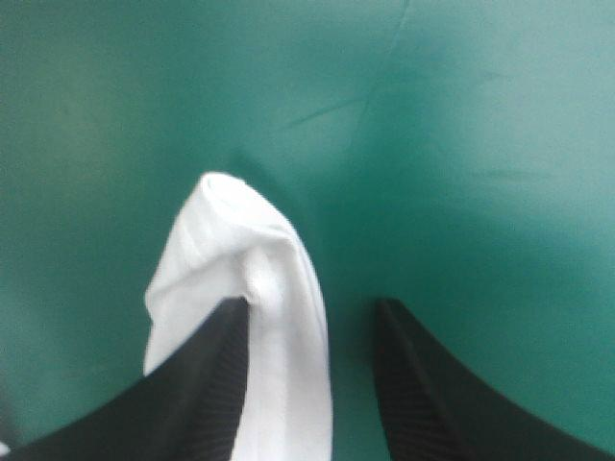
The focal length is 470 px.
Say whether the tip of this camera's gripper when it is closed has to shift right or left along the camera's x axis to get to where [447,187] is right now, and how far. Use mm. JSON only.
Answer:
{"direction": "right", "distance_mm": 31}

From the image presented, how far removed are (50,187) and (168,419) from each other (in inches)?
3.17

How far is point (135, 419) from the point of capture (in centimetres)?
6.8

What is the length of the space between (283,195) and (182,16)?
0.046 m

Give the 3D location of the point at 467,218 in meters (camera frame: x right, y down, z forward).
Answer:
(0.037, 0.002, 0.109)

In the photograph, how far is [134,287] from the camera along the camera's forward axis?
12.9 cm

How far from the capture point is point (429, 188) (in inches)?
4.27

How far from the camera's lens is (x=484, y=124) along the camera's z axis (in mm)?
102

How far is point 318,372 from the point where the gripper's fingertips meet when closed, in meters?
0.010

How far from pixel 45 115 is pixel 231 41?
51mm

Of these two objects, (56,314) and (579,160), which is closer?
(579,160)

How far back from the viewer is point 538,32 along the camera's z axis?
9.5cm

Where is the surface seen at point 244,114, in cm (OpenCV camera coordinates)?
(-1.4, -2.2, 11.0)

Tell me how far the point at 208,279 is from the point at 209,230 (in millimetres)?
14

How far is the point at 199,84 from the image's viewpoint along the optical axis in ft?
0.359

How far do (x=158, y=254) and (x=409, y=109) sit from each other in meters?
0.073

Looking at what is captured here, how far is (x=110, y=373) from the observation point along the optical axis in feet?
0.458

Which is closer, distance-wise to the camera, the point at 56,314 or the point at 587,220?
the point at 587,220

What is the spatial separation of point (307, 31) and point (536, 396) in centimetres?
10.4

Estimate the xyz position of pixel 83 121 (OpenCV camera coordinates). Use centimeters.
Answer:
(-5.4, -2.1, 11.6)

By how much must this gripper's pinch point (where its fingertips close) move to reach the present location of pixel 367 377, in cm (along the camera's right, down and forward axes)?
(1.5, 1.3, 0.4)

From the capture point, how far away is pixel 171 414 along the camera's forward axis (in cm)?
7.0

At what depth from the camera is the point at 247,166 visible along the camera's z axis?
11.3cm

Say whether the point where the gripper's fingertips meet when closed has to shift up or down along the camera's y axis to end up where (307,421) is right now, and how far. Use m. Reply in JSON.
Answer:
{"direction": "down", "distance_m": 0.025}
